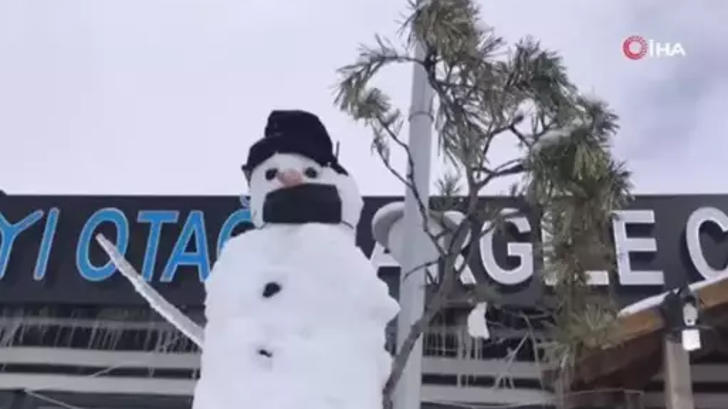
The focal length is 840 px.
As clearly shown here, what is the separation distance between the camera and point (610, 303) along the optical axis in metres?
2.96

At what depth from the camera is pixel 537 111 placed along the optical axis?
287 centimetres

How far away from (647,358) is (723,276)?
847 millimetres

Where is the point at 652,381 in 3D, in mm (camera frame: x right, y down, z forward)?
(1731, 1061, 5079)

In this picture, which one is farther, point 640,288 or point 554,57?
point 640,288

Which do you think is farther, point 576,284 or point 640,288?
point 640,288

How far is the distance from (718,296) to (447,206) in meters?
1.47

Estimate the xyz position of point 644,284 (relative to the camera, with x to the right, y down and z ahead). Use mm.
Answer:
(1774, 506, 5332)

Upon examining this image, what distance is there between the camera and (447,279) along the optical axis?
8.88 feet

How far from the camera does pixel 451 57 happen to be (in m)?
2.79

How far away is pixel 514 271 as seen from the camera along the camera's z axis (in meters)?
5.42

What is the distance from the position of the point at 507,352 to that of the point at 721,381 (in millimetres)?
1322

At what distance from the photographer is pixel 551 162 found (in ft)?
9.11

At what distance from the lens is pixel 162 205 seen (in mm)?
6121

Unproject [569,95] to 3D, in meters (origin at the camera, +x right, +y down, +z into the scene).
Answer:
(0.70, -0.37, 2.88)

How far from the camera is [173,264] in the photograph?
581 centimetres

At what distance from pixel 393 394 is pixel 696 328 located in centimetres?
172

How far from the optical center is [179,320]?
301 centimetres

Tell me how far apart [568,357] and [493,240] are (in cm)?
268

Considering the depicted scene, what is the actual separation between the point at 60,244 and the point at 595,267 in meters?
4.35

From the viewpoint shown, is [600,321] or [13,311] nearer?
[600,321]
